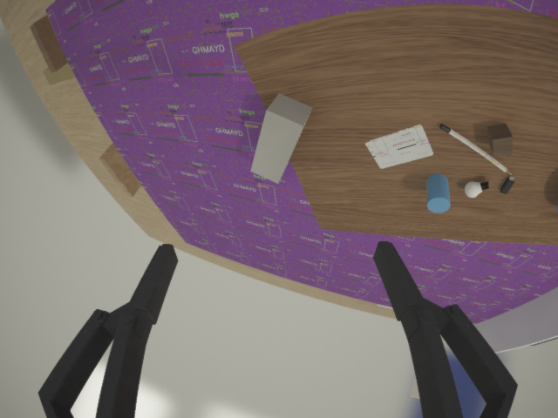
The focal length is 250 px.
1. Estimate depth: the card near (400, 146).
12.0 inches
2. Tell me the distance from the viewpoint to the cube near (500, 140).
7.9 inches
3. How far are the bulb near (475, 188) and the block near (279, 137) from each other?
11.5 inches
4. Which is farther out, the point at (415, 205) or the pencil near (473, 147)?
the point at (415, 205)
